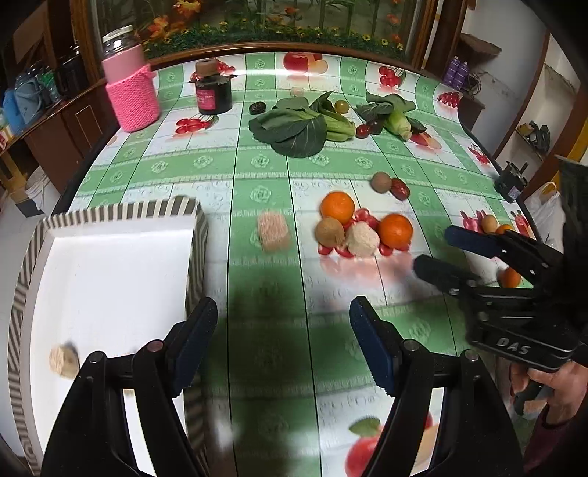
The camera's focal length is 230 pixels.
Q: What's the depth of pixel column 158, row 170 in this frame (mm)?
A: Looks like 234 mm.
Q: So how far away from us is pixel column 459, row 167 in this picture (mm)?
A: Estimated at 291 mm.
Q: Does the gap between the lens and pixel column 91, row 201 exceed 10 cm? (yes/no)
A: yes
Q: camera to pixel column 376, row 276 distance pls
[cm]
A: 18.0 cm or so.
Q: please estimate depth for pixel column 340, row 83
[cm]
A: The camera is 37.9 cm from pixel column 340, row 83.
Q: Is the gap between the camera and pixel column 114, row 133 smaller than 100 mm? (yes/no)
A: no
